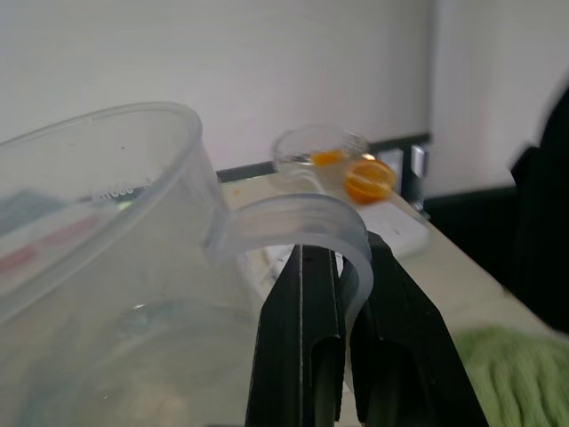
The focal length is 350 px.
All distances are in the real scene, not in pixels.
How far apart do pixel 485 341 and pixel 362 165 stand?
0.302m

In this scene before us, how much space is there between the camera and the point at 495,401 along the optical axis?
0.222 meters

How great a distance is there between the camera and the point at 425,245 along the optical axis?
426mm

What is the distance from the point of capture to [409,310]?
0.064m

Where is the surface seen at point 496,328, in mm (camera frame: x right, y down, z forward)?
(176, 94, 281)

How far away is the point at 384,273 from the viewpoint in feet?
0.233

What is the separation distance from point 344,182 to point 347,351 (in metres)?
0.467

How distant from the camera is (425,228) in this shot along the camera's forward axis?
1.417 ft

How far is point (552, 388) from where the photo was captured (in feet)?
0.716

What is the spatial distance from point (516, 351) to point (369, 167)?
0.321m

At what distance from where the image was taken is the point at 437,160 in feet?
2.767

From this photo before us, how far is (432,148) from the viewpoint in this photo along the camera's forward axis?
0.832 meters

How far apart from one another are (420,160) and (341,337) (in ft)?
2.892

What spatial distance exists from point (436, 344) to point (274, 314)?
0.028 meters

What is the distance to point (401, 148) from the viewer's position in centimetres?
84.8

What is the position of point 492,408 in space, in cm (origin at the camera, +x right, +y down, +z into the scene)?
(13.4, 12.4, 21.9)

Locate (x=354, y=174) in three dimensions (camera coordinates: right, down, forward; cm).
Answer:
(10.9, -5.7, 51.6)
